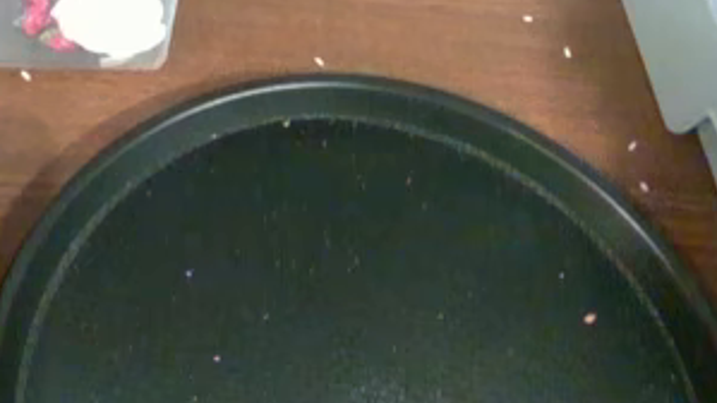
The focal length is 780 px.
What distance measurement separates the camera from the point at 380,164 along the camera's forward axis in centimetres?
43.7

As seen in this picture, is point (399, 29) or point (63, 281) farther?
point (399, 29)

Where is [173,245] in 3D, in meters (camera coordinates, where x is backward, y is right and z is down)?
(-0.383, -0.093, 0.022)

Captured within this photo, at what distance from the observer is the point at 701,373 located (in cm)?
42.1

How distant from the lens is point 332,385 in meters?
0.369

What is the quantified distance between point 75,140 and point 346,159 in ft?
0.483

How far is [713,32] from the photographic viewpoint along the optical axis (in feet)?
1.564

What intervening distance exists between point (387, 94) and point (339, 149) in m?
0.042

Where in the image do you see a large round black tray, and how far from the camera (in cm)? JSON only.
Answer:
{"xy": [360, 365], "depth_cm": 37.7}

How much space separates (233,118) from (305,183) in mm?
53

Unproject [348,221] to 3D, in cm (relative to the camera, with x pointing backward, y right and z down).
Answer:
(-41.4, -0.7, 1.1)

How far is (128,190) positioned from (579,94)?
279mm

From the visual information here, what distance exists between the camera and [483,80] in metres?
0.490

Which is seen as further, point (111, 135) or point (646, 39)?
point (646, 39)

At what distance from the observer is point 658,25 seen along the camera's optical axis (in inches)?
20.37

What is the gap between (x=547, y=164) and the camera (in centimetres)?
45.2

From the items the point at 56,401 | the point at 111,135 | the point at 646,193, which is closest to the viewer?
the point at 56,401

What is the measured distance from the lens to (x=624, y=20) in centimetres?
54.5
